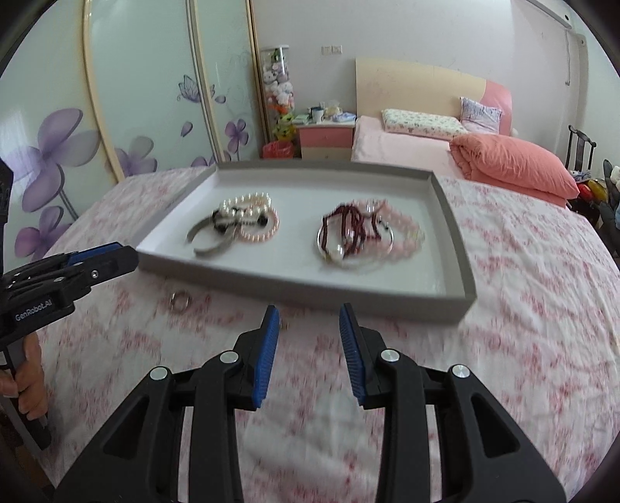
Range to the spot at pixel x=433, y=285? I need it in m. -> It's 0.182 m away.
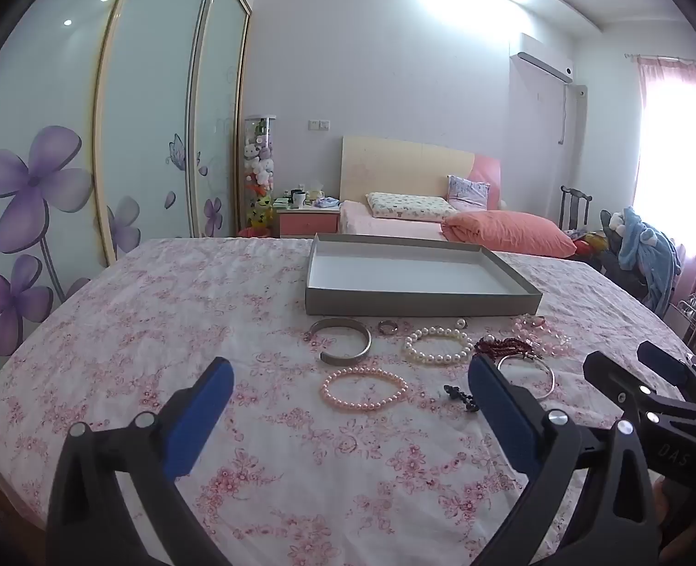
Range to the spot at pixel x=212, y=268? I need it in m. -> It's 0.418 m away.
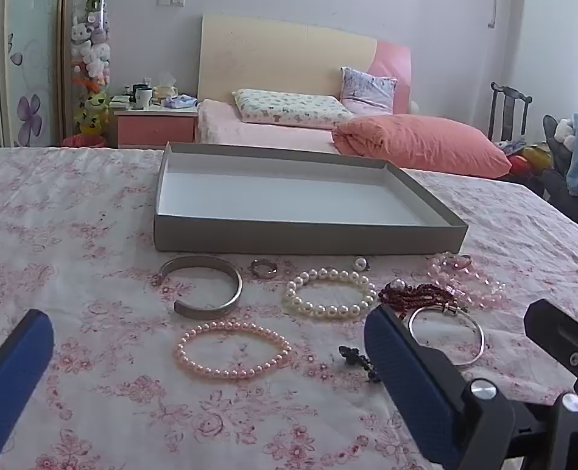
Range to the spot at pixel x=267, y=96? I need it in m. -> It's 2.075 m away.
